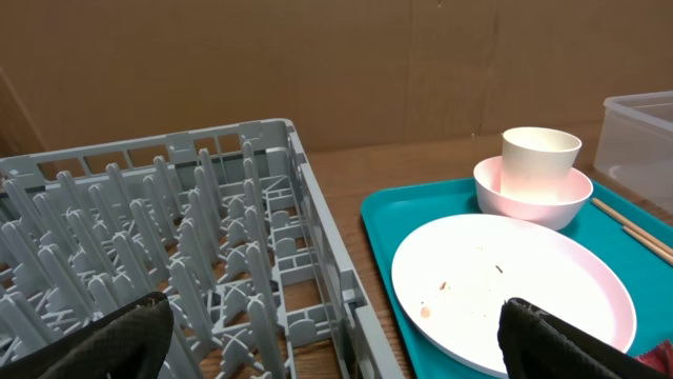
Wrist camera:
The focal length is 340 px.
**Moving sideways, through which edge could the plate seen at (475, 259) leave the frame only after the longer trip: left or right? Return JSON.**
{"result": "left"}

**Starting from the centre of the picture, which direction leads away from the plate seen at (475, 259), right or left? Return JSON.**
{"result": "left"}

